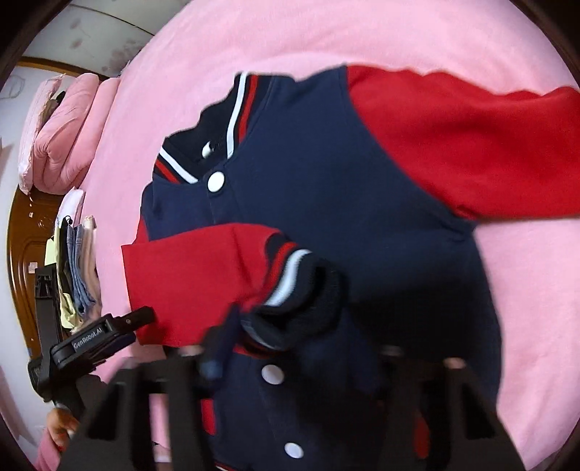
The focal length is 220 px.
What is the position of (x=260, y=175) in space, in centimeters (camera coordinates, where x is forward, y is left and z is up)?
(14.9, 2.1, 5.2)

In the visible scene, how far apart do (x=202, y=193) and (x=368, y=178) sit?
0.135 meters

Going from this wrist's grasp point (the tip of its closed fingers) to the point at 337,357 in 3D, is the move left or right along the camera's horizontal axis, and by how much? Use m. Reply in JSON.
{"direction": "right", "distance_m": 0.027}

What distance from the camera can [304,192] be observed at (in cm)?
13.2

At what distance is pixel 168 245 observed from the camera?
17.6cm

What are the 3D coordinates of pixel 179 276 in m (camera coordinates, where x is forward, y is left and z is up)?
(0.171, 0.093, -0.023)

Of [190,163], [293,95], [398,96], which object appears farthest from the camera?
[190,163]

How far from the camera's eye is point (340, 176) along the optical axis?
0.121m

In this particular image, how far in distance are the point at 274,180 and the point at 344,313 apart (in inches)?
3.72

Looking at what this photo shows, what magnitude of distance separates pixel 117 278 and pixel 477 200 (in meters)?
0.470

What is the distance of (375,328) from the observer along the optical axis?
11.0cm

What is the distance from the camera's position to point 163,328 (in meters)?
0.184

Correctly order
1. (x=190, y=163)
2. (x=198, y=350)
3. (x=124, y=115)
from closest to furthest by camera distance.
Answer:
1. (x=198, y=350)
2. (x=190, y=163)
3. (x=124, y=115)

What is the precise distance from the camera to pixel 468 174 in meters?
0.083

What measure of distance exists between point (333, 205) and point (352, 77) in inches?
3.80

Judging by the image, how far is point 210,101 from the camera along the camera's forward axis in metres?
0.195

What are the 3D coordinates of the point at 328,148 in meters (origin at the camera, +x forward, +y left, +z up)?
(0.123, -0.023, 0.061)

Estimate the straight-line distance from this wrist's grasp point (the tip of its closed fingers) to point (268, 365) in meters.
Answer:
0.052

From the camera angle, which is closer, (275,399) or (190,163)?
(275,399)

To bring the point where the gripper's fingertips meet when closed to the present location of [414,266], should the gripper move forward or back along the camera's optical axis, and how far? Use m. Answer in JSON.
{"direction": "back", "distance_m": 0.028}

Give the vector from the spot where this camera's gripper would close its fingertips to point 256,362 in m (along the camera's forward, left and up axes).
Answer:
(0.020, 0.026, -0.047)

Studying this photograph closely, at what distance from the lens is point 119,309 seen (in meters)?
0.304

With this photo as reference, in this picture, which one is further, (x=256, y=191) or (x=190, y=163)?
(x=190, y=163)

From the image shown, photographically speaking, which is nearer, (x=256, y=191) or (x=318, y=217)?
(x=318, y=217)

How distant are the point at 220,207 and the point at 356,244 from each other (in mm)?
107

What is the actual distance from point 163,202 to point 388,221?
0.206 metres

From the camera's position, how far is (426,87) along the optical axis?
90mm
